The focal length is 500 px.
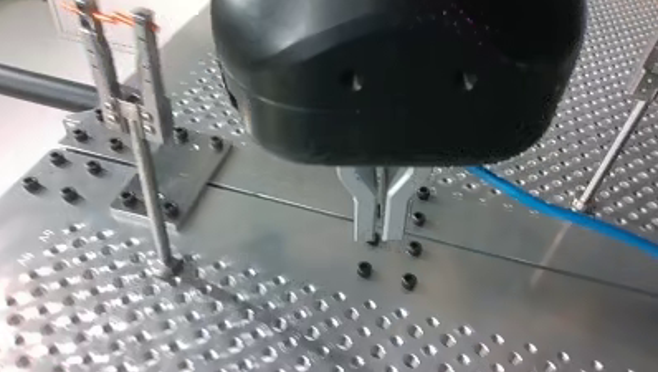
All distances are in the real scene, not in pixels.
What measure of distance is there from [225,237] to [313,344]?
101 millimetres

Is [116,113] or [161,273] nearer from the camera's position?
[116,113]

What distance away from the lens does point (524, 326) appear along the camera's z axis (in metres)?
0.316

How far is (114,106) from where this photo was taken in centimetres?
24.0

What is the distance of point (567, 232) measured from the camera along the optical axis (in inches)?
15.08

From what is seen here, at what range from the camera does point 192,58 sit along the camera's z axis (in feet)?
1.682

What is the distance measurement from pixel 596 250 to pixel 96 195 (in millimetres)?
367

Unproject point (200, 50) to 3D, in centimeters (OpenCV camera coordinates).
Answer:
(-13.1, -13.9, 52.6)

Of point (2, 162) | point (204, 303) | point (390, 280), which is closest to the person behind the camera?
point (204, 303)

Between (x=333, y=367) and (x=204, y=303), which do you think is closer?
(x=333, y=367)

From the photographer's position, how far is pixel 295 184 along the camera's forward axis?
393 mm

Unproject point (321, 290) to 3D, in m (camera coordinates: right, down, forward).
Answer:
(-0.005, 0.067, 0.321)

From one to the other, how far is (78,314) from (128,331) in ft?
0.104

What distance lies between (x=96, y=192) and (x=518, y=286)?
303 mm

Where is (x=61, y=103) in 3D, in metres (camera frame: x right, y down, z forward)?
(-0.260, -0.080, 0.502)

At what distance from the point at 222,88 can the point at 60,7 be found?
159.3 cm

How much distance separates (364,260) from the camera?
34.3 cm

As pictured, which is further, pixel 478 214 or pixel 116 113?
pixel 478 214

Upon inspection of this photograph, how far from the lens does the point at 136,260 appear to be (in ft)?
1.075

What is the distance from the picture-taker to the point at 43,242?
329 mm

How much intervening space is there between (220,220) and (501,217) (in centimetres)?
21.3

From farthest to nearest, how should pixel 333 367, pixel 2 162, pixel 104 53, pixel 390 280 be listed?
pixel 2 162 > pixel 390 280 > pixel 333 367 > pixel 104 53

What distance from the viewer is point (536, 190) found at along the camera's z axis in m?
0.414
